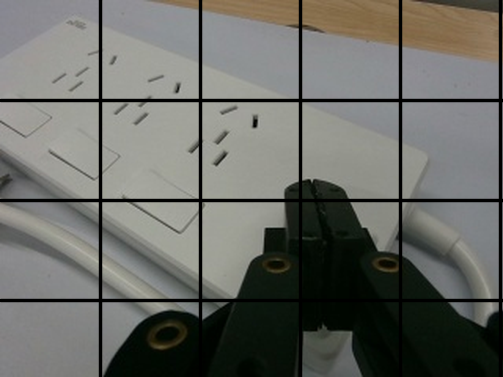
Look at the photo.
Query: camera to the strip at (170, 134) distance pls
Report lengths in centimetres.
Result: 14.5 centimeters
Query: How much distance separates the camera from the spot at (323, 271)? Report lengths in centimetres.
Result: 7.5 centimeters
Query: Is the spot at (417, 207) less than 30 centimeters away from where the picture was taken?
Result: yep
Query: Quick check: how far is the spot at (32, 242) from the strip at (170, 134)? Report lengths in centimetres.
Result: 7.5 centimeters
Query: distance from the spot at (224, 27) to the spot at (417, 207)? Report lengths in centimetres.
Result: 17.7 centimeters
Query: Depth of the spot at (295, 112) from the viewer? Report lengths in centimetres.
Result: 14.5 centimeters
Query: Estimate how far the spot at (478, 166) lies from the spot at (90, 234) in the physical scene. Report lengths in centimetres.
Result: 17.6 centimeters
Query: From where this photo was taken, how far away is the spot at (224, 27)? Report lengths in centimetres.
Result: 23.2 centimeters
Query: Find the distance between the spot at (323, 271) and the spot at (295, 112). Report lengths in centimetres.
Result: 8.6 centimeters
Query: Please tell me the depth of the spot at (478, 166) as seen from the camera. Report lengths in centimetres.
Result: 14.9 centimeters
